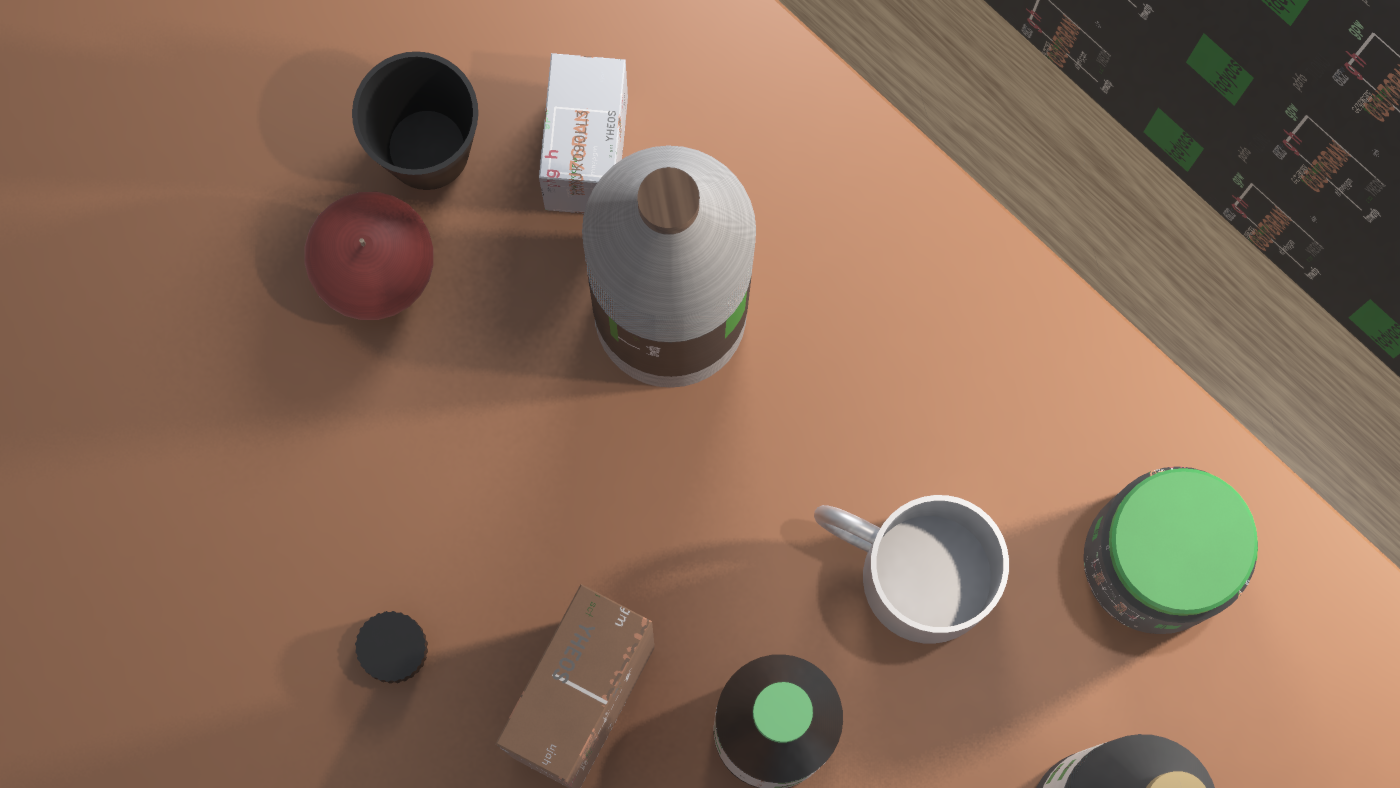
Can you tell if the cup at (417, 118) is closer to the camera than the bottle at (669, 264)? -> No
Give me the range from the camera to the spot at pixel (373, 145). (Unit: meters) -> 1.82 meters
Could you check if the jar at (1171, 550) is closer to the camera than 3 meters? -> Yes
How far back from the lens is the spot at pixel (55, 423), in meters? -> 1.85 meters
